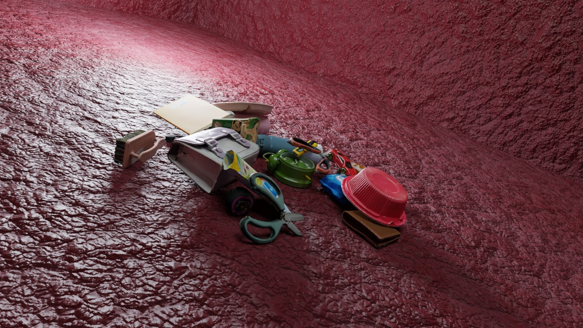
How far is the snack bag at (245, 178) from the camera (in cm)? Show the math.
Edge pixels: (222, 162), (290, 212)
Physical size across the view ≈ 18.5 cm
Apparent size = √((290 - 222)² + (212 - 162)²) = 84 px
Focal length ≈ 420 px
Depth = focal length × physical size / apparent size = 420 × 18.5 / 84 = 92.5 cm
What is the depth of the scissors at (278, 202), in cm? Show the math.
Edge pixels: (261, 173), (261, 244)
Physical size across the view ≈ 14.6 cm
Apparent size = 244 - 173 = 71 px
Depth = focal length × physical size / apparent size = 420 × 14.6 / 71 = 86.4 cm
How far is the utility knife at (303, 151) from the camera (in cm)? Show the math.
Edge pixels: (295, 153), (316, 142)
Physical size across the view ≈ 6.9 cm
Apparent size = √((316 - 295)² + (153 - 142)²) = 24 px
Depth = focal length × physical size / apparent size = 420 × 6.9 / 24 = 120.8 cm
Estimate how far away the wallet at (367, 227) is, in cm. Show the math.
Edge pixels: (342, 212), (398, 239)
Physical size across the view ≈ 14.9 cm
Apparent size = √((398 - 342)² + (239 - 212)²) = 62 px
Depth = focal length × physical size / apparent size = 420 × 14.9 / 62 = 100.9 cm
